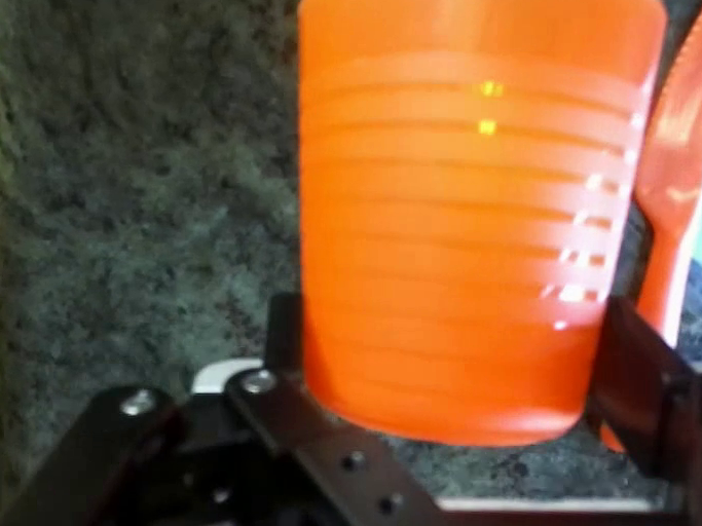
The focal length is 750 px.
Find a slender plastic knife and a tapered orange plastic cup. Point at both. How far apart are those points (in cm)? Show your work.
Slender plastic knife: at (686, 134), depth ≈ 22.2 cm
Tapered orange plastic cup: at (470, 196), depth ≈ 12.6 cm
Difference across the image ≈ 8.8 cm
Depth difference = 22.2 − 12.6 = 9.6 cm
Straight-line distance = √(difference across the image² + depth difference²) = √(8.8² + 9.6²) = 13.0 cm
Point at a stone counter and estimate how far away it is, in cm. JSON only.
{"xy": [136, 145], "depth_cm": 21.4}
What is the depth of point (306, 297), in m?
0.151
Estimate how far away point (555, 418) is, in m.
0.141
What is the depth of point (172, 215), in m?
0.226
